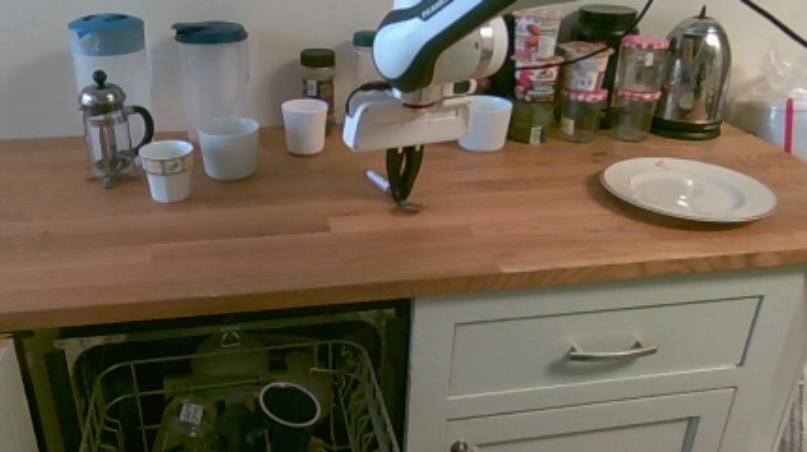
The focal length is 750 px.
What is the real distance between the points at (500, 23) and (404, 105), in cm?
18.2
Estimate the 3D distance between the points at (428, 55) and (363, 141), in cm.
22.6
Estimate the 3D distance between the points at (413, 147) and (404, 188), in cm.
7.4
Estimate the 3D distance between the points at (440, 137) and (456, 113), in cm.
4.3
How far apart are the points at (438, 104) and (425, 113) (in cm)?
2.3
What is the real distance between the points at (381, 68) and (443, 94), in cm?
17.1
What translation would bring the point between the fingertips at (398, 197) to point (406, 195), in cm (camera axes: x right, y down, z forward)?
1.0, -0.3, -1.1
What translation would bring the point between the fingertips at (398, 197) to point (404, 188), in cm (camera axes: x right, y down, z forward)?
0.8, -1.4, -0.9
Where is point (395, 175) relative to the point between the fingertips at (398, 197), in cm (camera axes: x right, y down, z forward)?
-1.0, -3.3, -3.9
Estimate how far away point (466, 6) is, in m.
0.801
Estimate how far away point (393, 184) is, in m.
1.130
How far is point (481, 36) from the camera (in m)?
0.911
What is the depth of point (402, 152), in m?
1.103
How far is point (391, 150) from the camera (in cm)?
109.5
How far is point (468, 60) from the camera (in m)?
0.911
